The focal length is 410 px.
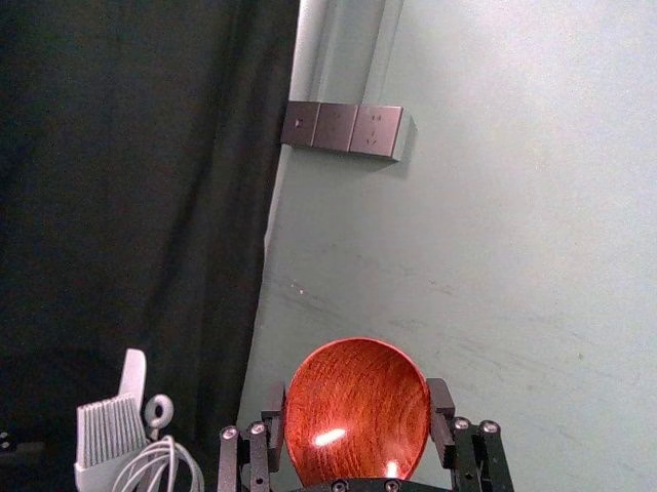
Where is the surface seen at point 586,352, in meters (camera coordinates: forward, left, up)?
(0.567, -0.366, -0.149)

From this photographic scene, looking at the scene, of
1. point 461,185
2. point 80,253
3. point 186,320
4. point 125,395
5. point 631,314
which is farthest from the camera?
point 186,320

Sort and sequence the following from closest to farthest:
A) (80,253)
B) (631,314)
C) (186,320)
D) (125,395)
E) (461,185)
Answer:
(125,395), (631,314), (461,185), (80,253), (186,320)

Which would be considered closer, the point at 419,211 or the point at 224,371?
the point at 419,211

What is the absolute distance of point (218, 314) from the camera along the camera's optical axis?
0.897 metres

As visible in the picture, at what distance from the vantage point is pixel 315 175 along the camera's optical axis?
848 millimetres

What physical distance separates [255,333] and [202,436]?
27.0cm

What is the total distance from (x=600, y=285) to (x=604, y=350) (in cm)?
8.9

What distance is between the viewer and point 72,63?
643mm

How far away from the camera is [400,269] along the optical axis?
2.406 ft

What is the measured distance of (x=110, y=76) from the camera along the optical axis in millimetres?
677

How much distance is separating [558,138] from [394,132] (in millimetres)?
252

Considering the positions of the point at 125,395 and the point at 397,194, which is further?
the point at 397,194

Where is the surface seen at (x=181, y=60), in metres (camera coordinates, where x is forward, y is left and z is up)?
(0.735, 0.268, 0.341)

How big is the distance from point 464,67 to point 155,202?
61.1 cm

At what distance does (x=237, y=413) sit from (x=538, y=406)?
2.163 feet

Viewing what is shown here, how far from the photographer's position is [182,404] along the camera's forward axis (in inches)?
36.18

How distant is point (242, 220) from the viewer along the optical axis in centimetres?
87.5

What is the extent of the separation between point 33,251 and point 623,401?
0.934 metres

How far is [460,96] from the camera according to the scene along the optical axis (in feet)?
2.206

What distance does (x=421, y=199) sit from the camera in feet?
2.338

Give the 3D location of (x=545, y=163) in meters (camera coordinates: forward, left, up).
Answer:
(0.599, -0.325, 0.125)

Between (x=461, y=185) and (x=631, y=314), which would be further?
(x=461, y=185)
